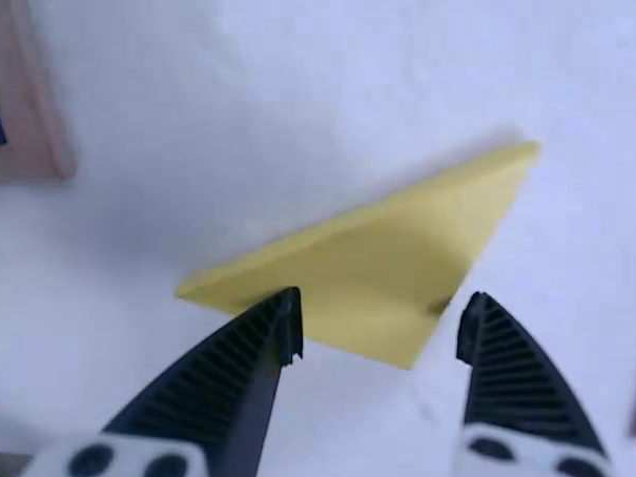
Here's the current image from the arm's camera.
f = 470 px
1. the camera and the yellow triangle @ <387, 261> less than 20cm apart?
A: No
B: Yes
B
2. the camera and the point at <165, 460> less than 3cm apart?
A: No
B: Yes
A
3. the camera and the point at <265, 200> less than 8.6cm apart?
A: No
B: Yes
A
